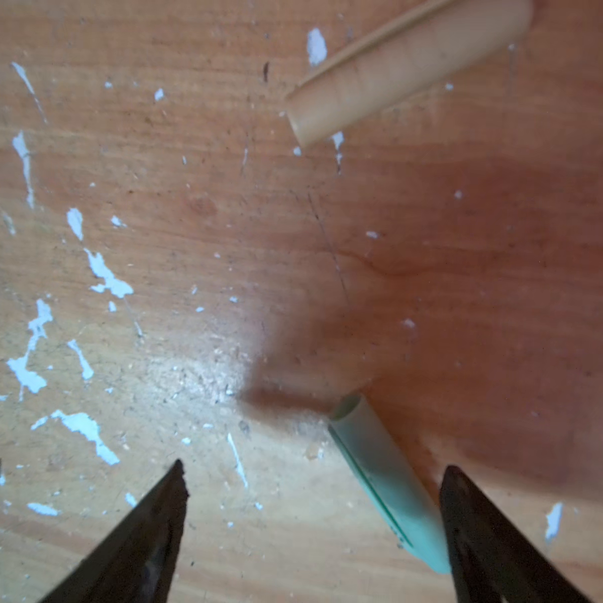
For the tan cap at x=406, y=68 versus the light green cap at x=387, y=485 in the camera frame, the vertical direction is up.
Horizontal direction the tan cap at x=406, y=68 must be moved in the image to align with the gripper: left.
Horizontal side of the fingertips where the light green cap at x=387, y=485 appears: right
